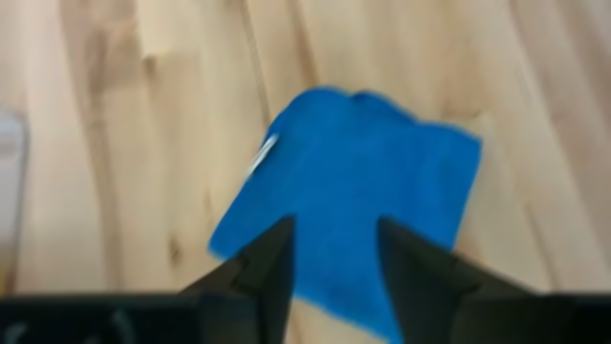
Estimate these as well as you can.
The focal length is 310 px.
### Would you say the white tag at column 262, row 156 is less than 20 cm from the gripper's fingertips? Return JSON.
{"result": true}

